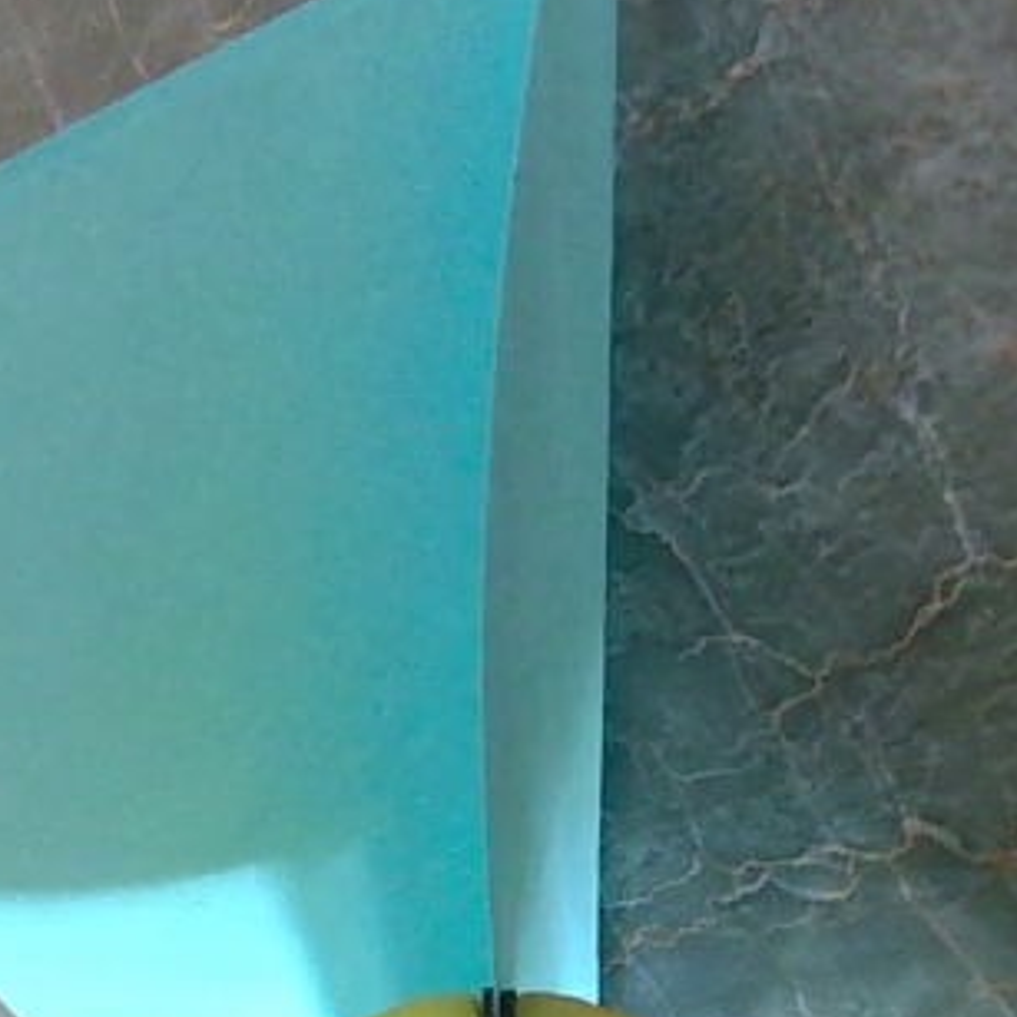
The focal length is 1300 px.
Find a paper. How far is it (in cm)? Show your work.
Position in the image: (64, 518)
Opposite edges: (57, 137), (595, 926)
Span in the image = √((595 − 57)² + (926 − 137)²) = 955 px
True span ≈ 8.7 cm
Depth = focal length × true span ÷ span in the image = 1300 × 8.7 ÷ 955 = 11.8 cm
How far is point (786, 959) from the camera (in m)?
0.112
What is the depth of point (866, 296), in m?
0.089
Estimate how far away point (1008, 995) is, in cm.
9.7
